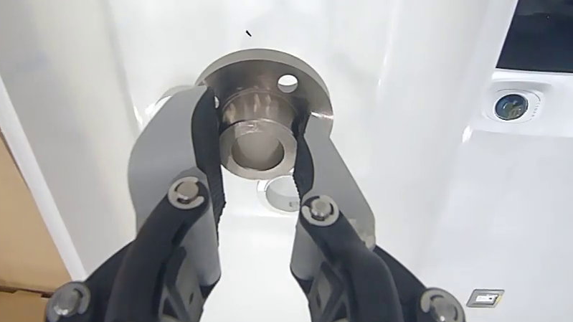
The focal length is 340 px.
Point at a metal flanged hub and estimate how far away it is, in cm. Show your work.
Pixel: (262, 90)
Opposite edges: (251, 50), (288, 172)
Size in pixels = √((288 - 251)² + (172 - 50)²) = 127 px
True size ≈ 4.9 cm
Distance from the camera = focal length · true size / size in pixels = 340 · 4.9 / 127 = 13.1 cm
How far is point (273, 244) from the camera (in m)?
0.309
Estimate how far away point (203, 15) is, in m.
0.209
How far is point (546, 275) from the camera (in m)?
1.194
